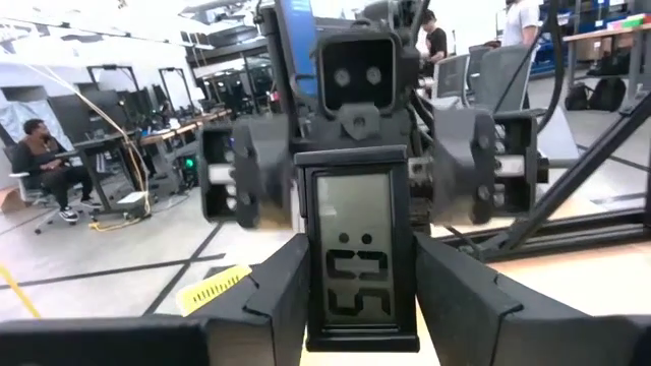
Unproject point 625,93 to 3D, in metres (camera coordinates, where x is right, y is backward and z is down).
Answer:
(3.677, -4.040, -1.157)

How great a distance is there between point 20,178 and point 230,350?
17.733 feet

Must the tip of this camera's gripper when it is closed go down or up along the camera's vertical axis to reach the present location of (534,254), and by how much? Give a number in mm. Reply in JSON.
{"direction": "down", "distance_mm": 86}

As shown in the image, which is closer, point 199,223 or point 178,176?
point 199,223

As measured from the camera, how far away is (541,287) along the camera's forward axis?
0.440 meters

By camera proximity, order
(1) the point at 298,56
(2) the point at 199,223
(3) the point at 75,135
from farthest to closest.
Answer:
(3) the point at 75,135, (2) the point at 199,223, (1) the point at 298,56

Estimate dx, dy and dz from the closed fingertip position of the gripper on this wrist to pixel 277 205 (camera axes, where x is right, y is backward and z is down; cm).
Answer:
(-3.4, -4.4, -1.0)

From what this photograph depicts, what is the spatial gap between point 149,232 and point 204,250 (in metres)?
1.028

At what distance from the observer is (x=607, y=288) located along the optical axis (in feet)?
1.365

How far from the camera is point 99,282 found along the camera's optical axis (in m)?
2.577

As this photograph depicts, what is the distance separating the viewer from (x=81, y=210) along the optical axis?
4.269m

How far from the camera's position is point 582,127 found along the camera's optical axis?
366.9 centimetres

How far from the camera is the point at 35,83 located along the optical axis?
428.3 cm

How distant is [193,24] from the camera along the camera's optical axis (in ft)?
17.122

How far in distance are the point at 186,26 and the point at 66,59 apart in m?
1.723

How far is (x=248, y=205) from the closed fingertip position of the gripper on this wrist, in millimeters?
72

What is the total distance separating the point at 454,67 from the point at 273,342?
3.072 meters

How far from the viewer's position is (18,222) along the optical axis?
4698mm

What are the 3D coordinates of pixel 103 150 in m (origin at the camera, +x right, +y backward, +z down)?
(-2.711, -3.936, -0.427)

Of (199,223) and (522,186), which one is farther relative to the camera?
(199,223)

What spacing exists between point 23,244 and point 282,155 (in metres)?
5.121

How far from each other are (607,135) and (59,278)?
3.645m

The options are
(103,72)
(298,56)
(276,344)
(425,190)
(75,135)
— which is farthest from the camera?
(103,72)

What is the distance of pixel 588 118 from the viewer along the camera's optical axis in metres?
3.972

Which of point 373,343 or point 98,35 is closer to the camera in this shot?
point 373,343

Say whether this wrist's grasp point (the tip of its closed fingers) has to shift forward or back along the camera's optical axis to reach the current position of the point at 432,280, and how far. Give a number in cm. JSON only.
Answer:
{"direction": "back", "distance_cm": 2.3}

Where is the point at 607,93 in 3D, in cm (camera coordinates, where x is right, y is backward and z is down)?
(355.3, -414.2, -118.7)
